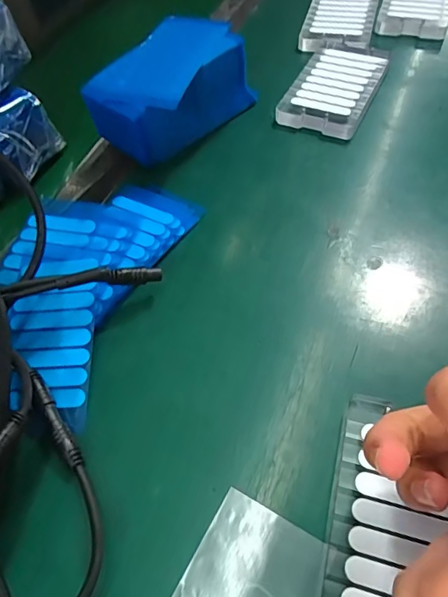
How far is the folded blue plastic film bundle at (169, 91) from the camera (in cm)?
36.2
